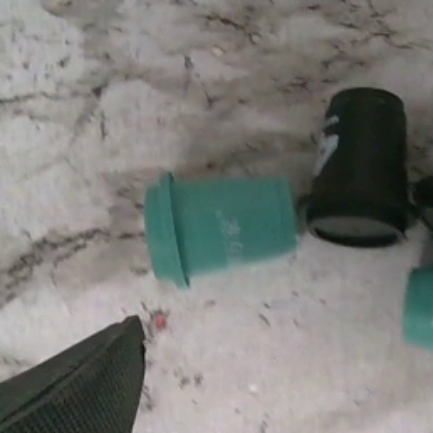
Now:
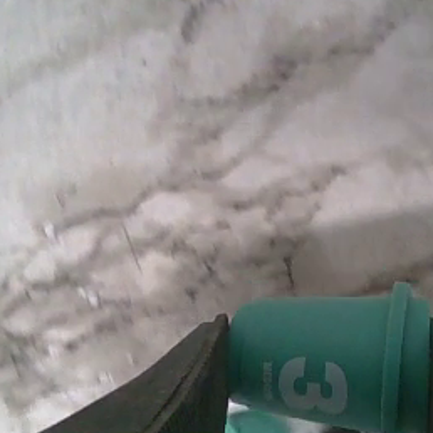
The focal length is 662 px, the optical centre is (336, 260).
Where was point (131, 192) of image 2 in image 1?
out of view
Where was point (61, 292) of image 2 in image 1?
out of view
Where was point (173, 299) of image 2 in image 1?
out of view
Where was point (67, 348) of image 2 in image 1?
out of view
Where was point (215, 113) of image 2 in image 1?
out of view
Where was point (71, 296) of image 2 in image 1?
out of view
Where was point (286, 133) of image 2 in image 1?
out of view
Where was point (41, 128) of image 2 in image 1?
out of view
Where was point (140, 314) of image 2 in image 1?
out of view
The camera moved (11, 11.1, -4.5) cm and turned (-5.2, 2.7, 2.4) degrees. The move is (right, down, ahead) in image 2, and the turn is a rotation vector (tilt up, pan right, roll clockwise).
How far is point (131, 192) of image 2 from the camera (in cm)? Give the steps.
Same point in image 1: out of view, so can't triangulate
Depth ≈ 26.6 cm
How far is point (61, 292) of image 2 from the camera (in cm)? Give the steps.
Same point in image 1: out of view, so can't triangulate
Depth ≈ 26.8 cm
